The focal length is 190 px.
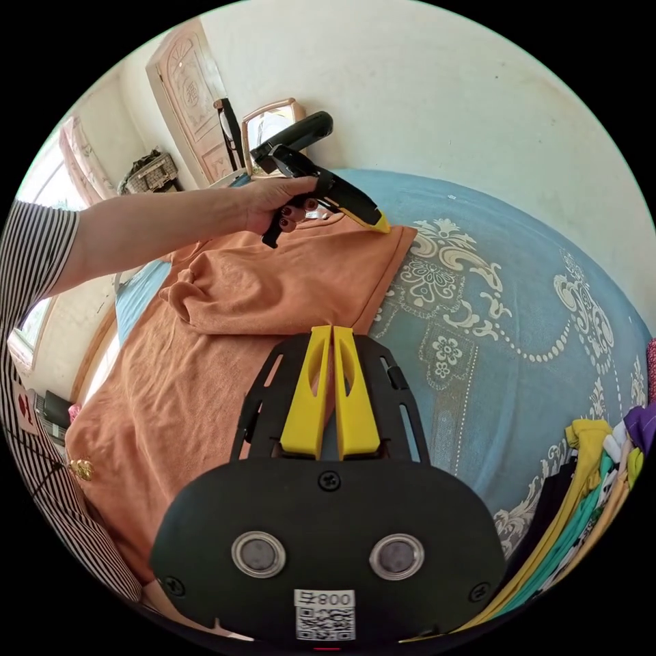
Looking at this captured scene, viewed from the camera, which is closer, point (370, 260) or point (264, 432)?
point (264, 432)

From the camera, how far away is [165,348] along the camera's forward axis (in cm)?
29.7

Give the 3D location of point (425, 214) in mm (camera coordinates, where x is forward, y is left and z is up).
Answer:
(349, -209, 266)

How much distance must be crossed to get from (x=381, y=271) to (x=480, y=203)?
421 mm

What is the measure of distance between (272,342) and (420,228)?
0.35 m

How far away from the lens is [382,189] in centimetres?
43.9

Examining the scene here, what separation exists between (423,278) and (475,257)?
127mm

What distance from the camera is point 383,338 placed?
0.23 m

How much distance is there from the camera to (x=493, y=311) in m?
0.22

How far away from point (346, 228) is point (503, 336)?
32.7 centimetres

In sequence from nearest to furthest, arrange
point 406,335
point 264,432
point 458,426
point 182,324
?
point 264,432
point 458,426
point 406,335
point 182,324

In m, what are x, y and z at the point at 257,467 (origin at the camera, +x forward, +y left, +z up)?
(0.046, 0.022, -0.039)

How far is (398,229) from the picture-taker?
30.6 cm

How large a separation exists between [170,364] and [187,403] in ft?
0.32

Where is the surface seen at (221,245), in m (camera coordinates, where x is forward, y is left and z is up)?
(0.433, 0.294, 0.238)

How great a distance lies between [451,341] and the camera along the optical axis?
0.696 feet

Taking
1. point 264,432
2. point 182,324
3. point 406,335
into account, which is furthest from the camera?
point 182,324

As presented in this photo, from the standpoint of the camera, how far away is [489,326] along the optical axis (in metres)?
0.21

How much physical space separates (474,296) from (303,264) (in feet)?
0.92

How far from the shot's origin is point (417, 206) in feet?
1.22

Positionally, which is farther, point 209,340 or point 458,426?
point 209,340

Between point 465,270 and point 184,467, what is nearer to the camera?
point 184,467

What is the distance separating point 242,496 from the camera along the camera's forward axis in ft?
0.13
